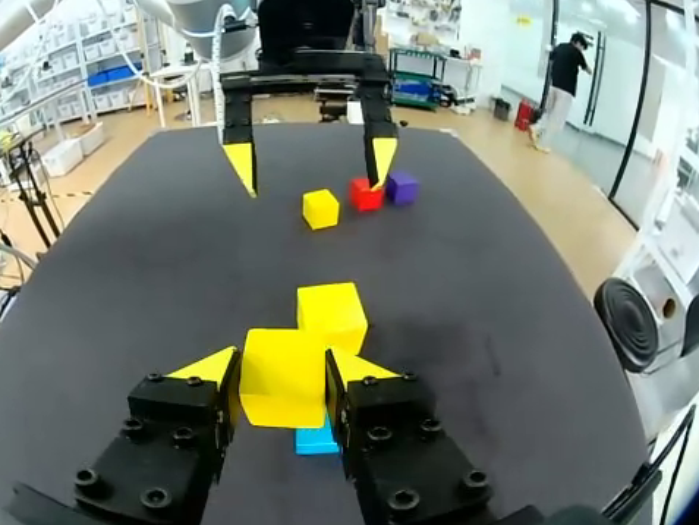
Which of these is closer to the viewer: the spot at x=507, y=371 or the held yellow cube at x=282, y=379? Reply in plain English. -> It looks like the held yellow cube at x=282, y=379 is nearer.
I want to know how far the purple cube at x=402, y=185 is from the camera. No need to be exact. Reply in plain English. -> I'd estimate 381 mm.
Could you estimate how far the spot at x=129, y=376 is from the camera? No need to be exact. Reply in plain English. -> About 183 mm from the camera.
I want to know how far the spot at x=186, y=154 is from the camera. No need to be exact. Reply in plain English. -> Roughly 456 mm.
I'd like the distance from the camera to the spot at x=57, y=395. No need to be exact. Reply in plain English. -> It's about 147 mm away.
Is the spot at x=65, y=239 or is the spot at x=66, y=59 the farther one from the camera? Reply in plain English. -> It would be the spot at x=66, y=59.
